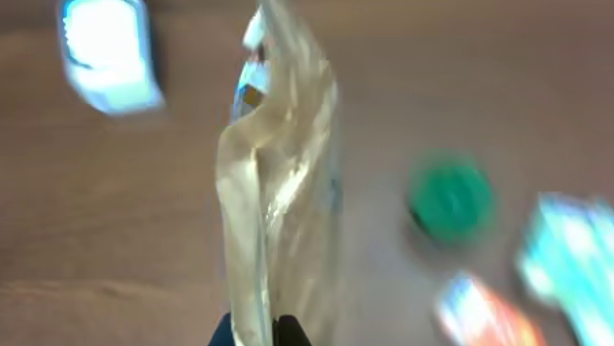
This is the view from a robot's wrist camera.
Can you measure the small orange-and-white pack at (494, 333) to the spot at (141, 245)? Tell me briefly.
roughly 361 mm

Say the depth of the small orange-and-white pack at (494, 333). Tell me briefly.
Its depth is about 399 mm.

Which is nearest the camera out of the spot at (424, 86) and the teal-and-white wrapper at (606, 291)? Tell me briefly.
The teal-and-white wrapper at (606, 291).

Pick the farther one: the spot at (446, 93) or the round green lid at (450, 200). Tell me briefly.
The spot at (446, 93) sits farther back.

